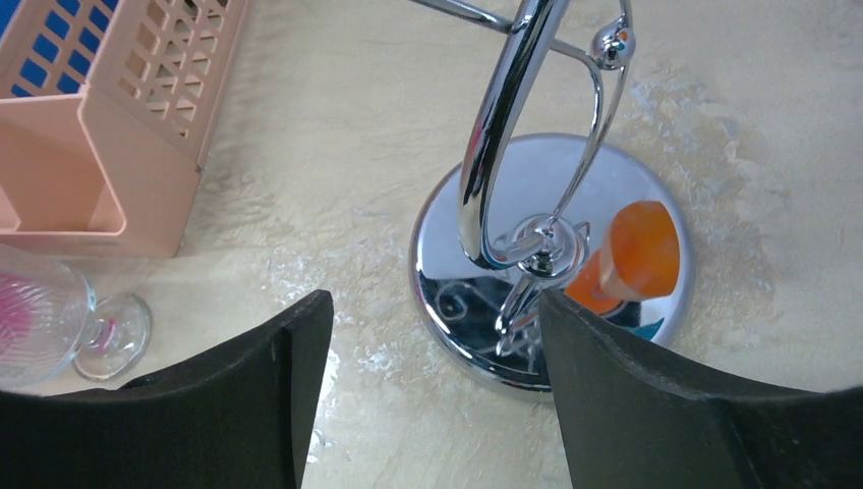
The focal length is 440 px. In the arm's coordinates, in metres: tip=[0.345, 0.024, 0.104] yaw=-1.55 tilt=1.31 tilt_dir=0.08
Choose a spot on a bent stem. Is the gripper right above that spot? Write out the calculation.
Bent stem: pixel (494, 132)
Where the gripper would land: (470, 341)
Offset right in the picture ~ 0.027 m
Offset up in the picture ~ 0.021 m
Picture right, in the arm's axes = (cos(yaw), sin(yaw)) = (cos(-1.55), sin(-1.55)) = (0.021, -1.000)
Picture up, in the arm's axes = (-sin(yaw), cos(yaw)) = (1.000, 0.021)
Move = offset right * picture right + offset up * picture up = 0.027 * (0.021, -1.000) + 0.021 * (1.000, 0.021) = (0.022, -0.027) m
New position = tip + move = (0.345, 0.024) + (0.022, -0.027) = (0.367, -0.003) m
Distance to move = sqrt(0.022**2 + (-0.027)**2) = 0.035 m
Lined up (within 0.02 m)? 0.035 >= 0.02, so no
